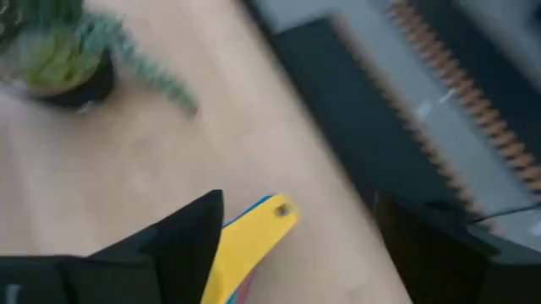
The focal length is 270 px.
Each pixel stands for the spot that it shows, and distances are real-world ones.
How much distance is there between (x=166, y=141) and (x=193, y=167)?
0.142 feet

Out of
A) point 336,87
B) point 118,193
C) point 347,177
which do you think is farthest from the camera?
point 336,87

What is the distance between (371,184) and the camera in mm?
295

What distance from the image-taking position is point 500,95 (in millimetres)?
367

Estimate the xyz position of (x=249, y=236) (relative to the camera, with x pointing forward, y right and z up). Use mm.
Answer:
(207, -17, -63)

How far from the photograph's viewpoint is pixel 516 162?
0.336 m

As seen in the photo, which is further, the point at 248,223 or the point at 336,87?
the point at 336,87

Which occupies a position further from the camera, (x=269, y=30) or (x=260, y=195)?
(x=269, y=30)

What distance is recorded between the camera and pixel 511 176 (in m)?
0.329

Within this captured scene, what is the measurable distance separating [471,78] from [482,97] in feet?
0.098

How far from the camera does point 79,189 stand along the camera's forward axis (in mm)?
272

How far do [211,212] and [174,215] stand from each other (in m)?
0.013

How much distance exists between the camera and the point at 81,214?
0.265m

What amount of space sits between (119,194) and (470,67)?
1.545ft

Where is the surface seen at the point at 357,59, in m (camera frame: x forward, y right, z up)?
(0.359, 0.111, 0.123)

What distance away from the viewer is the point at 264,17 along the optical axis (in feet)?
1.169

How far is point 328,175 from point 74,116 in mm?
285

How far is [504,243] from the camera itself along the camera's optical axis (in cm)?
6.4

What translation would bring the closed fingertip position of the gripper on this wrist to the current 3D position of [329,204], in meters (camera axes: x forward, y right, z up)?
(0.186, 0.051, -0.037)

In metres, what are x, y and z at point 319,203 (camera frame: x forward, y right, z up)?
(0.294, 0.051, -0.054)

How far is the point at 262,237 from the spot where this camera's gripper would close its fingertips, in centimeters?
11.3

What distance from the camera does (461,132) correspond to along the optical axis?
342 millimetres

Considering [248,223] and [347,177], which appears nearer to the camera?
[248,223]

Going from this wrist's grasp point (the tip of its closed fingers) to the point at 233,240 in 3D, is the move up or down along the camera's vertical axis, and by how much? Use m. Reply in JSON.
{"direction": "down", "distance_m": 0.046}

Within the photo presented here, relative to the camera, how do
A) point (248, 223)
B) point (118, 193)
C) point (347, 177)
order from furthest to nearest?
point (347, 177), point (118, 193), point (248, 223)

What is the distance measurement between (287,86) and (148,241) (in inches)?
11.63

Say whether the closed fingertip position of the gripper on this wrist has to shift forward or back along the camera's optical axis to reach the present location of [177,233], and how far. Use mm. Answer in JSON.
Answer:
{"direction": "back", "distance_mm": 40}
